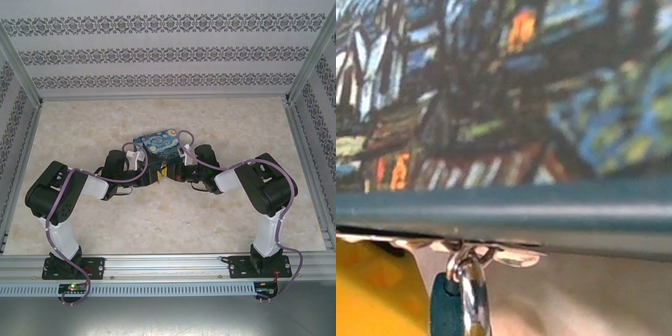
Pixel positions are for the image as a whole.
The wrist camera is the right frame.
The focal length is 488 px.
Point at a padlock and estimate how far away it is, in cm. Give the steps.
Pixel: (463, 325)
Edges: (431, 318), (490, 321)
Span in the image = √((490 − 431)² + (321 − 318)²) = 59 px
Real span ≈ 1.1 cm
Distance from the camera = focal length × real span / span in the image = 488 × 1.1 / 59 = 9.1 cm
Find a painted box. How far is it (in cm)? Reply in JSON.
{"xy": [585, 47], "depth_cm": 4.3}
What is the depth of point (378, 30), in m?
0.067
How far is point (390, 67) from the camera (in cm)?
6.4
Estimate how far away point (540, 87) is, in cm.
4.6
